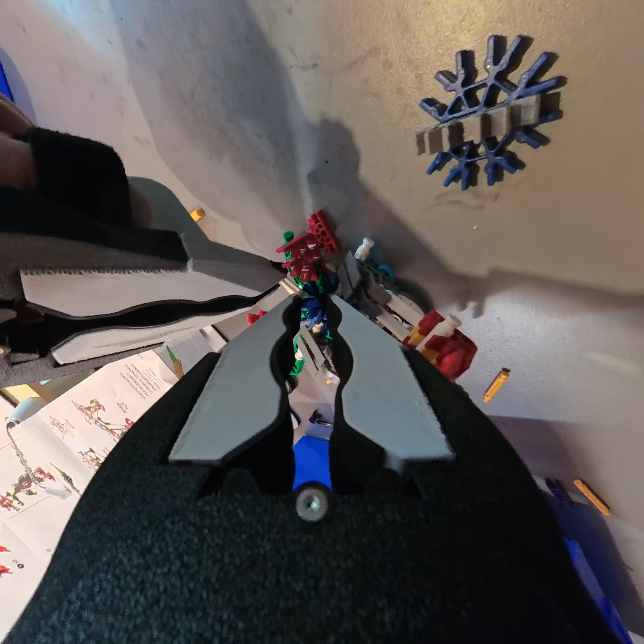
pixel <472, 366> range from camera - 6.0 inches
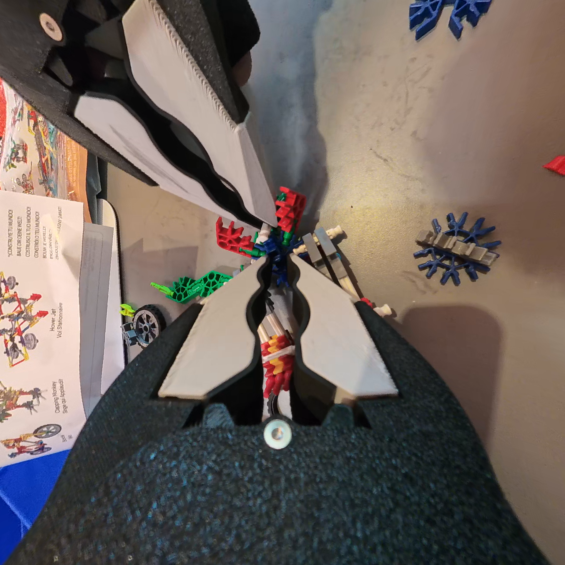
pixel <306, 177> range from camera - 6.5 inches
